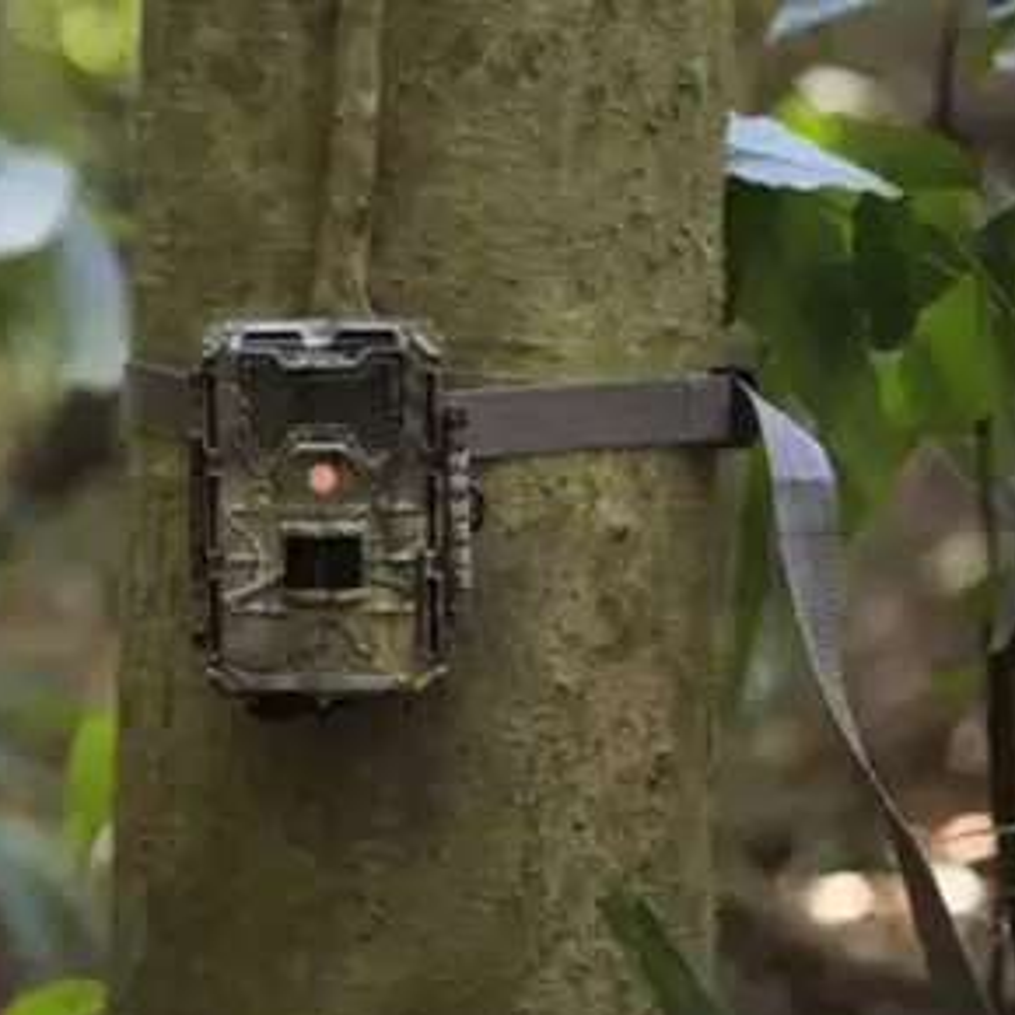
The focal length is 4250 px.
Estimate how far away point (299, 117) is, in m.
1.48
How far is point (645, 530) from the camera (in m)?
1.50
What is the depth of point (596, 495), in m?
1.49
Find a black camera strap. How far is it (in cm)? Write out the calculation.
Position in the image: (526, 414)
Opposite edges: (127, 400), (750, 414)
Span in pixels = √((750 - 127)² + (414 - 400)²) = 623 px
Real span ≈ 21.9 cm
Distance = focal length · real span / span in pixels = 4250 · 21.9 / 623 = 149.4 cm
